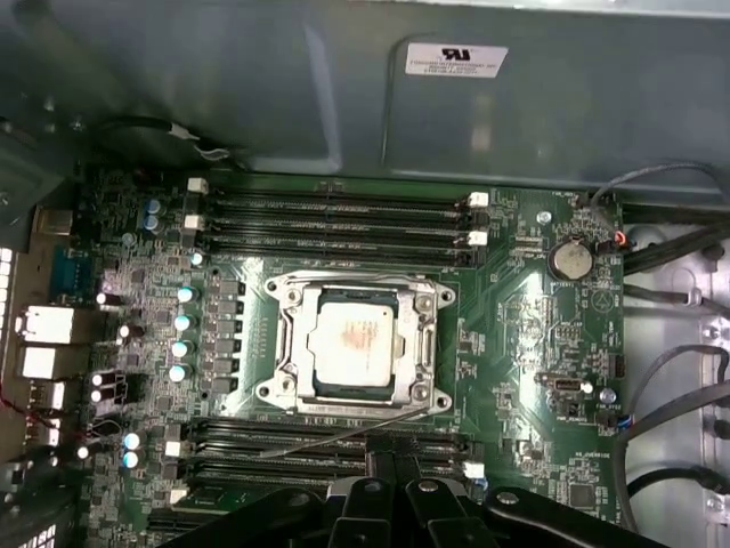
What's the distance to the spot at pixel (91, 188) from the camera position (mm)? 250 millimetres
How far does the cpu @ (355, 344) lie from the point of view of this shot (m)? 0.233 metres
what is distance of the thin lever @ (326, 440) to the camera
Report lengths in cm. 23.3 centimetres
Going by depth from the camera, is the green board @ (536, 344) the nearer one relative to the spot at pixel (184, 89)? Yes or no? no
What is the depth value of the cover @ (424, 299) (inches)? 9.3 inches
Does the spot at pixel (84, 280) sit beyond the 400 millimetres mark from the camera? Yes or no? no
